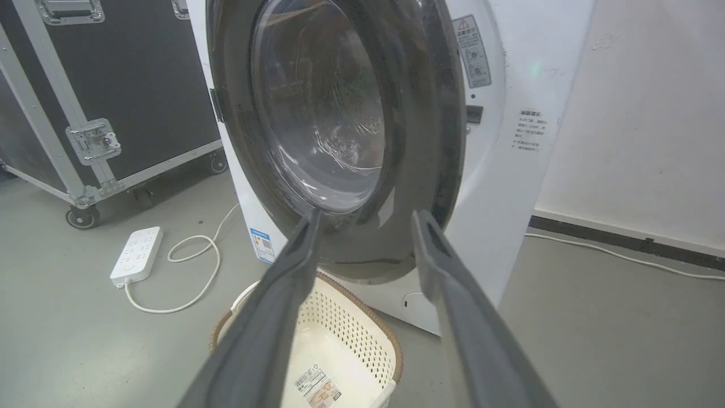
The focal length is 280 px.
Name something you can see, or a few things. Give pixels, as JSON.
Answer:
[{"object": "door", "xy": [317, 102]}]

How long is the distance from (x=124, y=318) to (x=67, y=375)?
0.153 meters

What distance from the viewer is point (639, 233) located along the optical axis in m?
0.770

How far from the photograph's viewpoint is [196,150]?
121.0cm

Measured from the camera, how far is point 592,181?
0.777 metres

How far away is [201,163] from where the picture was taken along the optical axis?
1.445m

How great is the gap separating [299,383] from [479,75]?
1.982 feet

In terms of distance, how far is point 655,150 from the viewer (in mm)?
673

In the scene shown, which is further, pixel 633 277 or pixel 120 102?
pixel 120 102

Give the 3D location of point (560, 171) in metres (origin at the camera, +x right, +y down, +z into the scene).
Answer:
(0.591, -0.089, 0.809)

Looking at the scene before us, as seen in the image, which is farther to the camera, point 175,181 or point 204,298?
point 175,181

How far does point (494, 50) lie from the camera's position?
0.310 m

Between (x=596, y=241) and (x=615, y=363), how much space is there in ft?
1.389

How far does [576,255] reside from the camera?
0.806 meters

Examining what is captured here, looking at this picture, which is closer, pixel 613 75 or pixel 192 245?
pixel 613 75

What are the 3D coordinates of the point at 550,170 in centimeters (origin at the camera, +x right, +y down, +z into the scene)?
(56.8, -9.3, 82.0)

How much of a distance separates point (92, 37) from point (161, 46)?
219mm

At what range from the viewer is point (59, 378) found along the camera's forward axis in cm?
54.3
